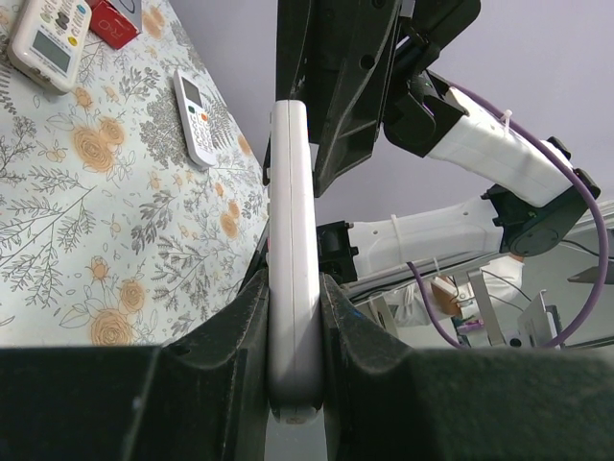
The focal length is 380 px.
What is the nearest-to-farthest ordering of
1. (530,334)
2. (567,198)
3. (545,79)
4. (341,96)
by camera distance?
(341,96) < (567,198) < (545,79) < (530,334)

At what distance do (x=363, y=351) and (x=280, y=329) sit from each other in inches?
1.62

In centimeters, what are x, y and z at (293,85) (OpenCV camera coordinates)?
(-0.4, -8.5, 21.6)

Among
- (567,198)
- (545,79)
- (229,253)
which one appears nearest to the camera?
(567,198)

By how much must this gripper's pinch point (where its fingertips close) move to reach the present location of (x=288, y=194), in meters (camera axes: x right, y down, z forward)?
(-0.003, -0.032, -0.012)

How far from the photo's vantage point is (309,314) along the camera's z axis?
11.1 cm

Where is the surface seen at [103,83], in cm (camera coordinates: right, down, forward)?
(-20.7, -15.9, 39.2)

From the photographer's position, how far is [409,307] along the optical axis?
163.8cm

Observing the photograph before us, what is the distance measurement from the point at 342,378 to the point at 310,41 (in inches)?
8.24

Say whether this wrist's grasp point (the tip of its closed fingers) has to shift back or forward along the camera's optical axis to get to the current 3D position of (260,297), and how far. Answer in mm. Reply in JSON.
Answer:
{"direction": "back", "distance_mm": 38}

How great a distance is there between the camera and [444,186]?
77.5 cm

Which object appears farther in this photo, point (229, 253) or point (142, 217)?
point (229, 253)

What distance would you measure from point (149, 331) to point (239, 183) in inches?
13.03

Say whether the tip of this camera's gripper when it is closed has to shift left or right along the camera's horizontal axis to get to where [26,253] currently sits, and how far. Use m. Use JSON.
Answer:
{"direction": "left", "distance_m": 0.188}

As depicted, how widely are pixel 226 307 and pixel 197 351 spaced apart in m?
0.030

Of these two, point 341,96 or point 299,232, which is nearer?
point 299,232

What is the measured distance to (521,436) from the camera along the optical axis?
0.030m

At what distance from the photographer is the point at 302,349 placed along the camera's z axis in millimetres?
106

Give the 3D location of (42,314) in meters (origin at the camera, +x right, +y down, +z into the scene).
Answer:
(-0.176, 0.055, 0.254)

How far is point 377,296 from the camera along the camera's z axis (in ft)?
2.877

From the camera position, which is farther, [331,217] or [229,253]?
[331,217]

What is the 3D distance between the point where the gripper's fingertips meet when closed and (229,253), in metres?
0.375

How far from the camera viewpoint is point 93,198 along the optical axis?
329 millimetres

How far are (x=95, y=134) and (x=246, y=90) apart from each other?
412 mm

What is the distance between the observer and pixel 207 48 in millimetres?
684

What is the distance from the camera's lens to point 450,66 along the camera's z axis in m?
0.650

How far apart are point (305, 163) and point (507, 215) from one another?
41.4 cm
